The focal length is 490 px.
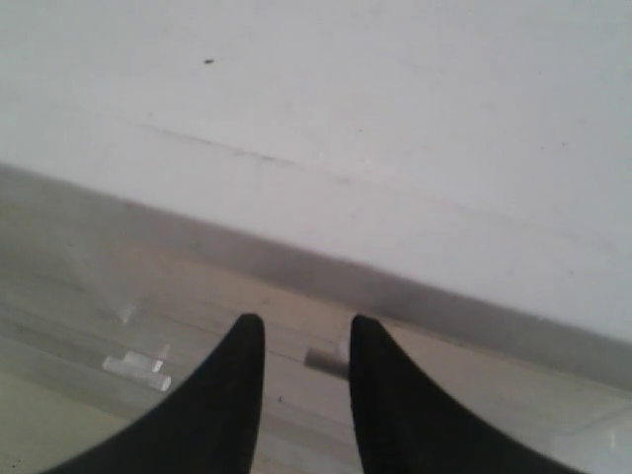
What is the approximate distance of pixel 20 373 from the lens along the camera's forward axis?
1.061ft

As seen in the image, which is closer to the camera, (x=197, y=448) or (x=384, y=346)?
(x=197, y=448)

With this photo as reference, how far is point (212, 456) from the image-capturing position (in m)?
0.06

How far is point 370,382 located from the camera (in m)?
0.10

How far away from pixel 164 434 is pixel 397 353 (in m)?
0.05

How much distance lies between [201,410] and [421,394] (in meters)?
0.04

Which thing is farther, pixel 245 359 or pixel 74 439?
pixel 74 439

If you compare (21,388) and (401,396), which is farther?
(21,388)

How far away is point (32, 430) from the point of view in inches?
11.92

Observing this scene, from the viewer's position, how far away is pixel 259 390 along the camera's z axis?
9.7 cm

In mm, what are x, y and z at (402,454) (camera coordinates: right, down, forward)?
(12, 33, 68)

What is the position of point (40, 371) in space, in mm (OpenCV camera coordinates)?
(-179, 101, 321)

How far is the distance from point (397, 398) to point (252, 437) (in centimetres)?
3.0

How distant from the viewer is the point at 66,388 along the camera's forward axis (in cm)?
31.8

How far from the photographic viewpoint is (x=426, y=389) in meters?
0.08

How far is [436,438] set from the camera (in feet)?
0.22

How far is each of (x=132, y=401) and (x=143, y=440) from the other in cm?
25.8

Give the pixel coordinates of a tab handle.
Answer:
(321, 358)
